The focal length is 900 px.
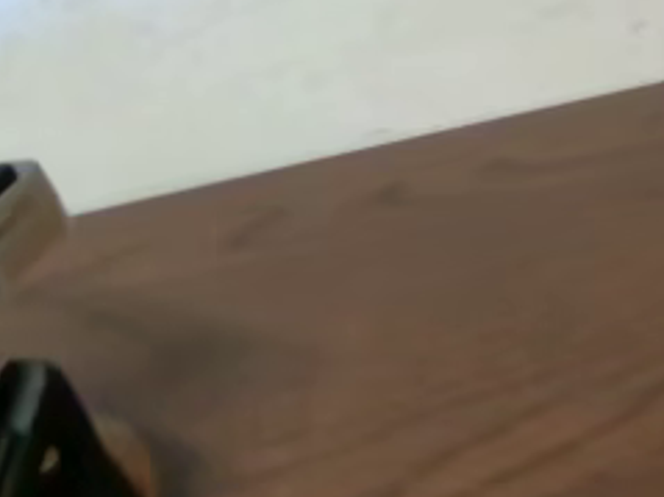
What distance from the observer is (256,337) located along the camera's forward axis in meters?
0.452

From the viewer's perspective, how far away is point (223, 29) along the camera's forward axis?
58.2 cm

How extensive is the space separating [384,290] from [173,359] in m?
0.111

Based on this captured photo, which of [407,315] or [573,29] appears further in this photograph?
[573,29]

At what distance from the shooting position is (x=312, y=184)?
1.948 feet

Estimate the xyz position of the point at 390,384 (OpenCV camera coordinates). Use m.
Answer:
(0.027, 0.060, 0.397)

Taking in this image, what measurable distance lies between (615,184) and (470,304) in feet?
0.456

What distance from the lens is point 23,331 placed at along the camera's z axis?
50.3 centimetres

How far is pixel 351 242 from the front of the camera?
516 millimetres

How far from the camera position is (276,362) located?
0.429m

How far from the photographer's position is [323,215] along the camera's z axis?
1.820 ft

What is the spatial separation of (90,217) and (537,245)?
0.999 feet

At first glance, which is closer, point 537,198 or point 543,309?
point 543,309

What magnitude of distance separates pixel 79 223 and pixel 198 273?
5.14 inches

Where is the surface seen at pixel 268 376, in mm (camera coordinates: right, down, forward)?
(-29, 59, 422)

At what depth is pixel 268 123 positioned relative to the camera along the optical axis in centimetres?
61.4

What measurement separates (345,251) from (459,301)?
9.1cm

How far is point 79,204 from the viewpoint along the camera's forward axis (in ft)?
2.046

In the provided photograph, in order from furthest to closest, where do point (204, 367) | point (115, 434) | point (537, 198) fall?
point (537, 198) > point (204, 367) > point (115, 434)

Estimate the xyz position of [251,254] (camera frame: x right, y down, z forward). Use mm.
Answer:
(-45, 3, 529)

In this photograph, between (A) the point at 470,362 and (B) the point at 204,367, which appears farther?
(B) the point at 204,367

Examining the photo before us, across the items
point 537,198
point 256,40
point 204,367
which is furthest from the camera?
point 256,40

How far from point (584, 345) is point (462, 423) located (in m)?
0.072
